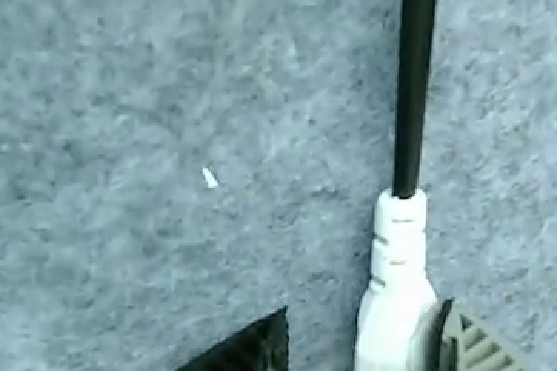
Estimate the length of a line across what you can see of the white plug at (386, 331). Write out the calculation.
True span ≈ 1.3 cm
Edge pixels: (358, 329), (428, 336)
Span in pixels = √((428 - 358)² + (336 - 329)²) = 70 px
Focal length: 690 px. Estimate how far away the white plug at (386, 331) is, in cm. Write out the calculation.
Depth = focal length · true span / span in pixels = 690 · 1.3 / 70 = 12.8 cm
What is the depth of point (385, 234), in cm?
11.5
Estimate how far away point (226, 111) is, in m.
0.100
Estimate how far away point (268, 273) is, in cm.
11.6
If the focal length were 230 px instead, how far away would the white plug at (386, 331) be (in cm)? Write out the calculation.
Depth = focal length · true span / span in pixels = 230 · 1.3 / 70 = 4.3 cm
